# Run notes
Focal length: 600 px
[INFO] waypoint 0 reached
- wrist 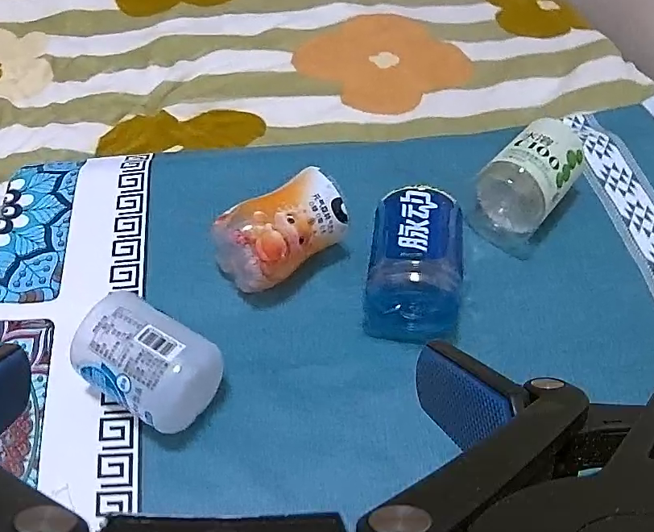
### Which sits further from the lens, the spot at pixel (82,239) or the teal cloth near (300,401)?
The spot at pixel (82,239) is farther.

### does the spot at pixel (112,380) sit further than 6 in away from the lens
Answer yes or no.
yes

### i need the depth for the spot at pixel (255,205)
Approximately 15.4 in.

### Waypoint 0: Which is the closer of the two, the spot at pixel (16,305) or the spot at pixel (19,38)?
The spot at pixel (16,305) is the nearer one.

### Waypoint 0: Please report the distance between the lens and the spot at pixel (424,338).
It's 15.6 in away.

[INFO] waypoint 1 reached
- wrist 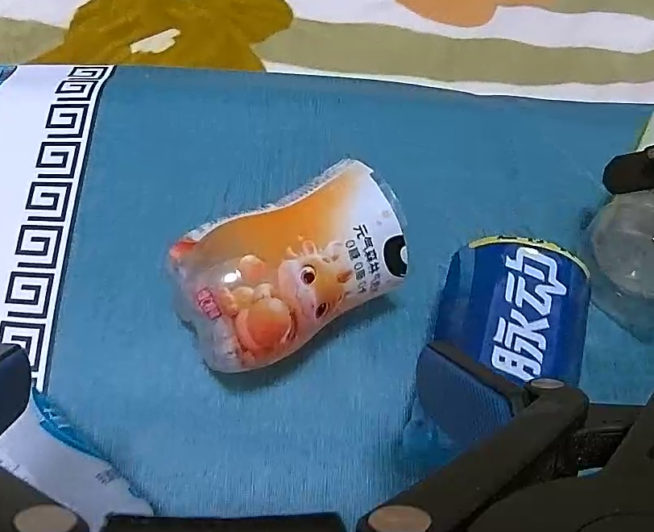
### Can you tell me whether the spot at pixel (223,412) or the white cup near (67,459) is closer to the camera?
The white cup near (67,459) is nearer the lens.

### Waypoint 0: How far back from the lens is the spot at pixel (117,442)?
It's about 13.4 in away.

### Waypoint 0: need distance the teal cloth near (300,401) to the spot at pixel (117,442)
Straight line: 4.5 in.

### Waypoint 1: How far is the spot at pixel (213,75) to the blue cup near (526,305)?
I get 8.6 in.

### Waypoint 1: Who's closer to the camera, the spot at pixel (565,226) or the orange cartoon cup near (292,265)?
The orange cartoon cup near (292,265) is nearer the lens.

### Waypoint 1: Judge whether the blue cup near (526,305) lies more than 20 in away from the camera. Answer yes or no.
no

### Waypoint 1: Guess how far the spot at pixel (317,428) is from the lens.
Depth: 9.6 in.

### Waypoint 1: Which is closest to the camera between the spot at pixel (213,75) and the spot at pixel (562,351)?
That would be the spot at pixel (562,351).

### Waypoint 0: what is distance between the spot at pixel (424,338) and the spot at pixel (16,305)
I'd say 11.4 in.

